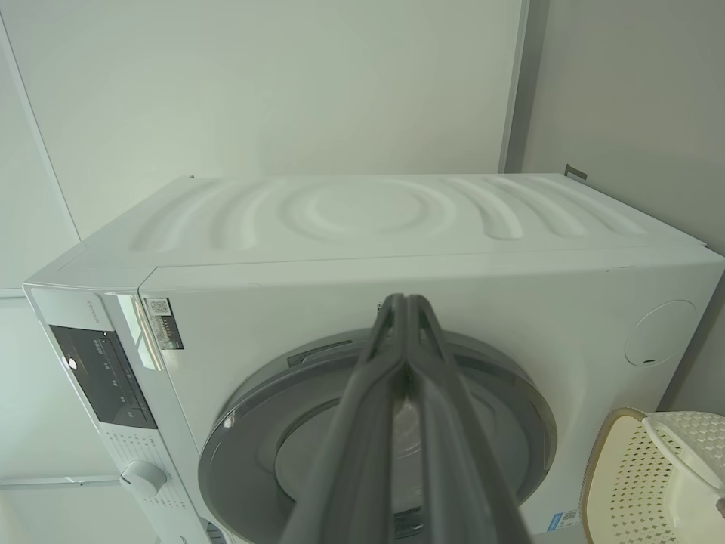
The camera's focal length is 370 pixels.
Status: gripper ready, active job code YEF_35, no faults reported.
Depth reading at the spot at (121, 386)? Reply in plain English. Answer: It's 41.4cm away.
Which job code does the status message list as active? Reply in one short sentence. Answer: The active job code is YEF_35.
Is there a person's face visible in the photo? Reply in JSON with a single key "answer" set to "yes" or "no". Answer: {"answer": "no"}
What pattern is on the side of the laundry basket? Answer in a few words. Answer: Rows of small holes
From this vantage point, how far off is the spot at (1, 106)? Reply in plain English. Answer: That's 83.0cm.
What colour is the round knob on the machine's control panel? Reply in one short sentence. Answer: The knob is white.
